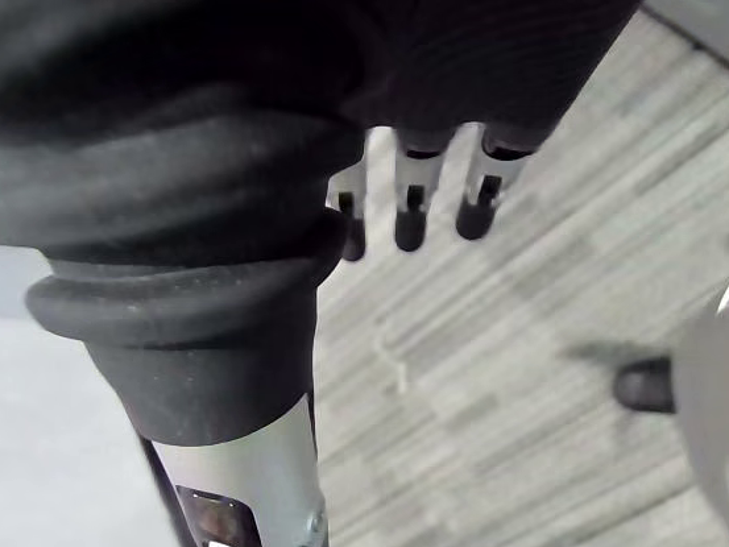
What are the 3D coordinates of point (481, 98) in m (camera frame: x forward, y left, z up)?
(0.064, -0.019, 0.028)

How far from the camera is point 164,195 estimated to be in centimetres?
4.1

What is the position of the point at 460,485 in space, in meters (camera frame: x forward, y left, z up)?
(0.557, -0.138, -0.306)

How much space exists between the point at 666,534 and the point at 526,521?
0.157m

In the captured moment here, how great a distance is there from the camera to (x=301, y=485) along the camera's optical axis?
82 millimetres

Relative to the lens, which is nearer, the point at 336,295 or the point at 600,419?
the point at 600,419

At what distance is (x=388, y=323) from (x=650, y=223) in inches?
15.35

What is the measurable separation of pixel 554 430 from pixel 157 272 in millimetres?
582

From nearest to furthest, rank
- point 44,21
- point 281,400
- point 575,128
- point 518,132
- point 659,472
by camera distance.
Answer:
point 44,21
point 281,400
point 518,132
point 659,472
point 575,128

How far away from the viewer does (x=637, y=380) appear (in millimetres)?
467

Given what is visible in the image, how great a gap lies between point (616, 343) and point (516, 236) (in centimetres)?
19.6

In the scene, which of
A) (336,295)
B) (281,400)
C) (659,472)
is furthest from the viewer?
(336,295)

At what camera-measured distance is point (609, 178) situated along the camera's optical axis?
0.539 meters

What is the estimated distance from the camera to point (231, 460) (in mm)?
66

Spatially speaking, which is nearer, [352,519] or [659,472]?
[659,472]

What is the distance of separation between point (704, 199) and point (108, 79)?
0.626m

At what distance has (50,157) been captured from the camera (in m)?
0.041

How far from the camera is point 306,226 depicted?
0.169 ft

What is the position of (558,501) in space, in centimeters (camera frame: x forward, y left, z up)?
(49.8, -25.1, -29.6)

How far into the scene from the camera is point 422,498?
57.9 cm

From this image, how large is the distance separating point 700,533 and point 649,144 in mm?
475

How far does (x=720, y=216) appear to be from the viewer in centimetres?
46.8

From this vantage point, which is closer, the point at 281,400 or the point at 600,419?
the point at 281,400
